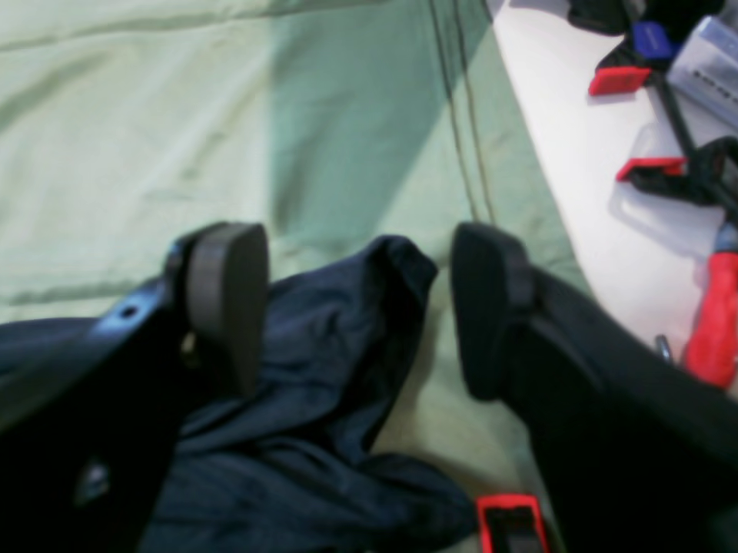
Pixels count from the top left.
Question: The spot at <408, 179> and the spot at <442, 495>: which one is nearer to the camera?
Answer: spot at <442, 495>

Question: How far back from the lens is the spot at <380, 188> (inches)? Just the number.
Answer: 11

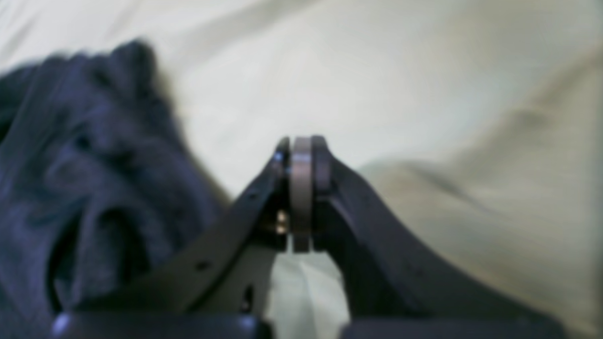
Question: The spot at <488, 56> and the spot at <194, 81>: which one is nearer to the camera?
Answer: spot at <488, 56>

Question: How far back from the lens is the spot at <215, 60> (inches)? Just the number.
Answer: 9

